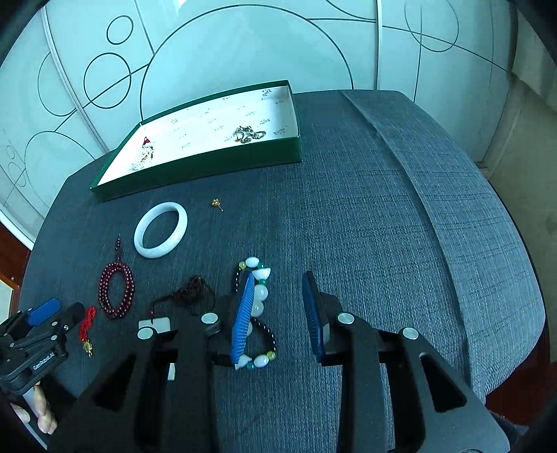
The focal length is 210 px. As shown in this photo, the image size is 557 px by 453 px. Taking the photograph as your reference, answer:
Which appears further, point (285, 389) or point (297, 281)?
point (297, 281)

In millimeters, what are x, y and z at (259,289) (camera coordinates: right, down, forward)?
(-14, 47, 151)

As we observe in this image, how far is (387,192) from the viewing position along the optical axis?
0.196 m

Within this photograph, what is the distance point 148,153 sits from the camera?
30.3 centimetres

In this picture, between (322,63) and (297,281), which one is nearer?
(297,281)

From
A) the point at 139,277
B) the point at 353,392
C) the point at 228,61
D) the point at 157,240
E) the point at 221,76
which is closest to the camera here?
the point at 353,392

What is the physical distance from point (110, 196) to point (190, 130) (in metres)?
0.182

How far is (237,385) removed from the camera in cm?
11.8

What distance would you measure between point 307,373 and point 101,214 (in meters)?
0.352

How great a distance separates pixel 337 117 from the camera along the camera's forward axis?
11.37 inches

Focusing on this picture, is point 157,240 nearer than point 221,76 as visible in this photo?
Yes

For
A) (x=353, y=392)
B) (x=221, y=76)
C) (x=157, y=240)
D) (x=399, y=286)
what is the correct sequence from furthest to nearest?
(x=221, y=76) → (x=157, y=240) → (x=399, y=286) → (x=353, y=392)

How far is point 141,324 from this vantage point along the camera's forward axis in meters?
0.148

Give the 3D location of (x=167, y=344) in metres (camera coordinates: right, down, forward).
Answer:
(-0.042, 0.045, 0.064)

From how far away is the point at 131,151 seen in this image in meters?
0.343

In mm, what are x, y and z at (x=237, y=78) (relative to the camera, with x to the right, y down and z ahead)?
(-85, -303, 361)

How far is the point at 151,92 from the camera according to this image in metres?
0.347

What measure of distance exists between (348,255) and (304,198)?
0.237ft

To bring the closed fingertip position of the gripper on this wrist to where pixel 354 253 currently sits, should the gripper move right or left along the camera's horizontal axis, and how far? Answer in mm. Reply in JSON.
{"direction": "right", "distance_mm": 61}

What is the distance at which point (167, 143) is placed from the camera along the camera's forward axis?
32.9cm

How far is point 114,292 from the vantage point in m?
0.172

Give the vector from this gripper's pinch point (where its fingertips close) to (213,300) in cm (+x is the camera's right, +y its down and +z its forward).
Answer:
(-5.3, 2.3, 2.8)

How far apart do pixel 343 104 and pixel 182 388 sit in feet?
1.299

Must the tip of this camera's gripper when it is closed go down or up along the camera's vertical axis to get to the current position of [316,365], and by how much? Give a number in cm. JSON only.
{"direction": "down", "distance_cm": 5.7}

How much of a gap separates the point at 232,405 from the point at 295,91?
0.510 meters

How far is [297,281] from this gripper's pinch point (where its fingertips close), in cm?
3.3
